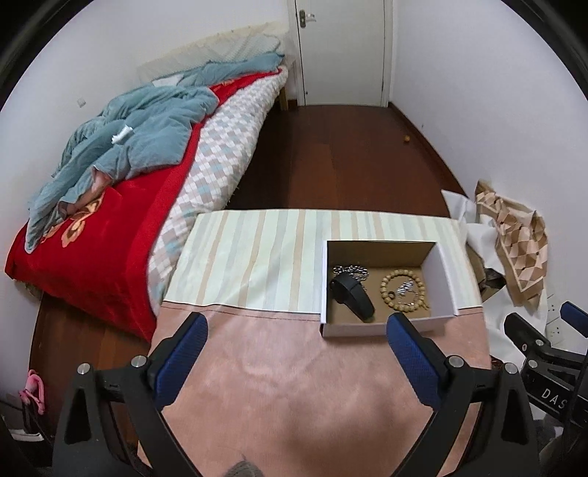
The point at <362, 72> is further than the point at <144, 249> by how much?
about 1258 mm
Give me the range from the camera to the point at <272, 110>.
about 1945 mm
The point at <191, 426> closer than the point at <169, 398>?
no
